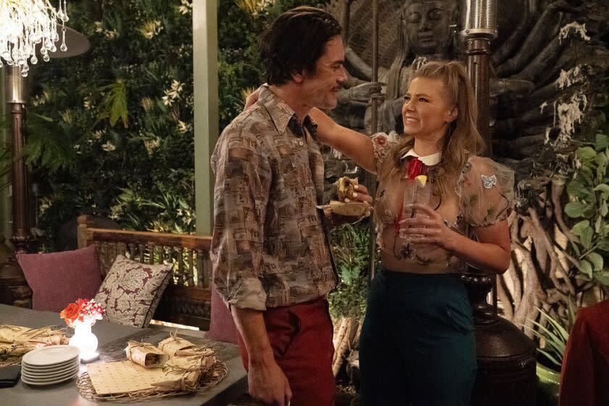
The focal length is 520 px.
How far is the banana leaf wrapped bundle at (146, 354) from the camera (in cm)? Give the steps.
Opposite edges: (126, 346), (165, 363)
Physical size ≈ 14.9 cm
Size in pixels = √((165 − 126)² + (363 − 346)²) = 43 px
Distance = focal length × physical size ÷ size in pixels = 520 × 14.9 ÷ 43 = 180.2 cm
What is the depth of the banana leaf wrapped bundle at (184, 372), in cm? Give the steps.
Opposite edges: (153, 389), (214, 351)
Physical size ≈ 23.7 cm
Size in pixels = √((214 − 153)² + (389 − 351)²) = 72 px
Distance = focal length × physical size ÷ size in pixels = 520 × 23.7 ÷ 72 = 171.2 cm
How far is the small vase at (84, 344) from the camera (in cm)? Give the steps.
Opposite edges: (84, 321), (84, 362)
Physical size ≈ 16.0 cm
Size in pixels = 362 − 321 = 41 px
Distance = focal length × physical size ÷ size in pixels = 520 × 16.0 ÷ 41 = 202.9 cm
